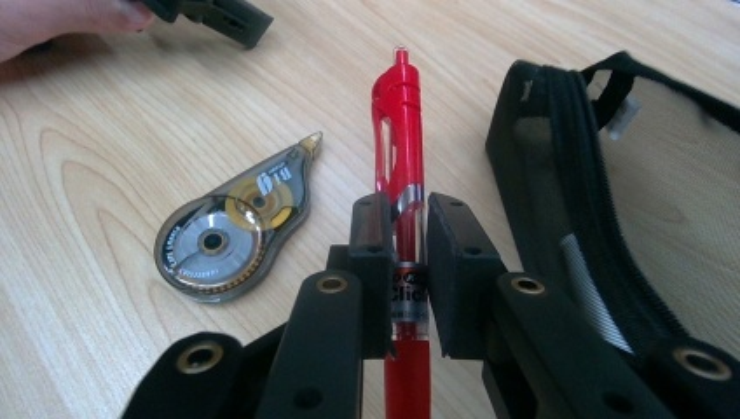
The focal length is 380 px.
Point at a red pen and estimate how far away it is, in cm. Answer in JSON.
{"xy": [397, 157], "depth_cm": 12.6}
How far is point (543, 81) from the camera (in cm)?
15.5
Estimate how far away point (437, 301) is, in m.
0.090
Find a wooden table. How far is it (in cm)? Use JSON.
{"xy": [105, 175], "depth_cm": 19.4}
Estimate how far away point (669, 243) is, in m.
0.197
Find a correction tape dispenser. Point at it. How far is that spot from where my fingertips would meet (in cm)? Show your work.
Where the fingertips would meet: pixel (399, 231), depth ≈ 11.2 cm
Correction tape dispenser: pixel (234, 229), depth ≈ 17.0 cm
Forward = object depth − fingertip depth = 17.0 − 11.2 = 5.8 cm
Right of the fingertips ≈ -6.9 cm
Down from the fingertips ≈ 0.3 cm
Distance = √(forward² + right² + down²) = √(5.8² + (-6.9)² + 0.3²) = 9.0 cm
